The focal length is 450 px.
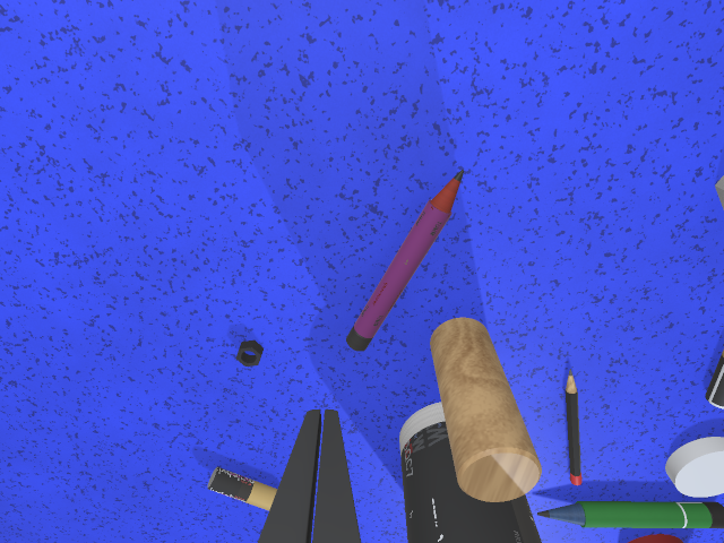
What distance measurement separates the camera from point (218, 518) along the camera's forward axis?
332 millimetres

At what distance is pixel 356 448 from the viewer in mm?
293

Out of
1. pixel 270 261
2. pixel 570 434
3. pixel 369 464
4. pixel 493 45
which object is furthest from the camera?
pixel 369 464

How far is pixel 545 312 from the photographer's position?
23.9 centimetres

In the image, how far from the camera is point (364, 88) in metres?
0.184

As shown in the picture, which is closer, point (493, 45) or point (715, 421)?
point (493, 45)

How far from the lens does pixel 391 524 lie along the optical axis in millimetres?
334

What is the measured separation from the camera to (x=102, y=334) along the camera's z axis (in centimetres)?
24.7

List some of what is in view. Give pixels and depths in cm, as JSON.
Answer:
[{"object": "cap", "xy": [698, 467], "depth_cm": 28.4}, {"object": "pencil", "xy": [572, 430], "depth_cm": 27.4}, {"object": "nut", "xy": [247, 358], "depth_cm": 25.1}, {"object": "battery", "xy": [241, 488], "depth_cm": 29.6}, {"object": "marker", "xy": [404, 265], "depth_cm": 21.1}, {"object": "cylinder", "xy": [482, 414], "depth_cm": 18.1}]

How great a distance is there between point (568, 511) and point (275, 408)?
217 mm

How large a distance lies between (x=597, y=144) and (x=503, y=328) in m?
0.103

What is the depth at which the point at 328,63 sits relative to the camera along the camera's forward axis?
17.9cm

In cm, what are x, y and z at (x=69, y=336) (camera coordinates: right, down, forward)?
(-16.3, 3.6, 24.8)

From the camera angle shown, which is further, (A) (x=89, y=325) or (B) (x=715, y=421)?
(B) (x=715, y=421)

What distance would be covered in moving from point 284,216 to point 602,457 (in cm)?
26.1

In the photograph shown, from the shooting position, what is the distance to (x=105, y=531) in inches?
13.39

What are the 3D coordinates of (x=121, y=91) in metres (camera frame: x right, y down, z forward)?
(-0.100, -0.075, 0.185)

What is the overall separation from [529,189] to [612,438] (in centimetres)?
18.7
